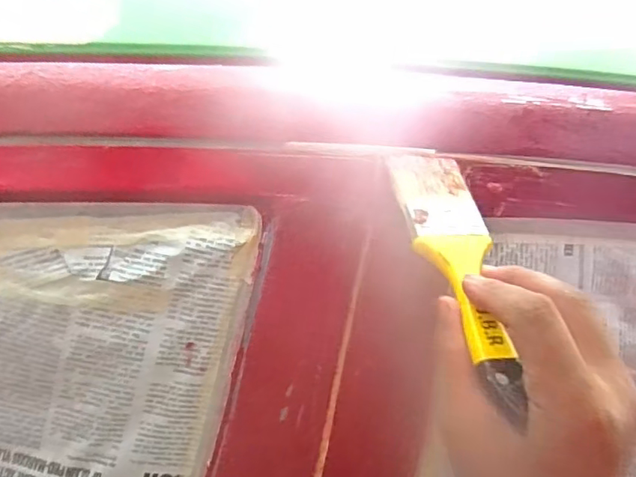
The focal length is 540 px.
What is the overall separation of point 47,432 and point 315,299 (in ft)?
0.626

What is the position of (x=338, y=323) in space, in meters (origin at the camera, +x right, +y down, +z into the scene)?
(0.013, 0.057, 0.364)

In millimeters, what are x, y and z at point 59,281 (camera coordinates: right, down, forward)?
(-157, 27, 319)

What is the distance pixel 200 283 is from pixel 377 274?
0.118 m

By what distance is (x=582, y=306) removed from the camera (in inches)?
10.47

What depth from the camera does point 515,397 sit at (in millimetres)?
250

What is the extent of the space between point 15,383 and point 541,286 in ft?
1.015

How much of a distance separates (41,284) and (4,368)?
58mm

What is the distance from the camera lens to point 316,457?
0.372m

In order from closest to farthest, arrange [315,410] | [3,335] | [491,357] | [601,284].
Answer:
[491,357] → [3,335] → [315,410] → [601,284]

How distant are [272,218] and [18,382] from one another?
18.9cm

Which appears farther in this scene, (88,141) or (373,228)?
(373,228)

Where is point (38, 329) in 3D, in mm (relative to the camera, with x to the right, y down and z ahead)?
(-170, 56, 318)

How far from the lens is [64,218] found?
32.3 centimetres

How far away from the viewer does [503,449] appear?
0.251 m

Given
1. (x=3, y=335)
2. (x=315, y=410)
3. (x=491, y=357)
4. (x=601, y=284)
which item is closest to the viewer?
(x=491, y=357)

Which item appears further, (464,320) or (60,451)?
(60,451)

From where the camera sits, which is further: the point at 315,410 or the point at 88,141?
the point at 315,410

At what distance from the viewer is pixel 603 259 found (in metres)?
0.408

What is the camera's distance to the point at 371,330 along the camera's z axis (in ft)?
1.216

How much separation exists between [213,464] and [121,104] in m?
0.242

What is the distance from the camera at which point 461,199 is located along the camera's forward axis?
13.27 inches

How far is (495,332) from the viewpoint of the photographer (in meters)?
0.271
